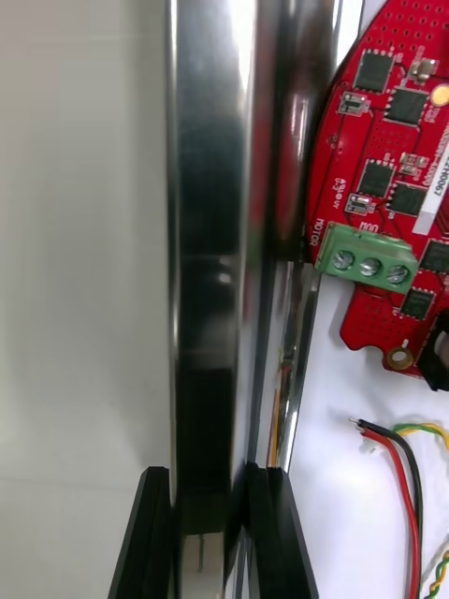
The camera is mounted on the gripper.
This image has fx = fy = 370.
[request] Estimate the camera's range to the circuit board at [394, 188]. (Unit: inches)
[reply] 3.0 in
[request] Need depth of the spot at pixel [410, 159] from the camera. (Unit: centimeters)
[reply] 7.4 cm
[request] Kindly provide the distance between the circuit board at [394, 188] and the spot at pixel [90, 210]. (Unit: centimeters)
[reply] 6.5 cm
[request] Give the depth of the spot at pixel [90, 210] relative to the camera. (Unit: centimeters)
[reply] 8.2 cm
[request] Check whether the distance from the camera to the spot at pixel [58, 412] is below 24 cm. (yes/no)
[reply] Yes
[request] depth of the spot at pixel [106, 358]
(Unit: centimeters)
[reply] 9.5 cm
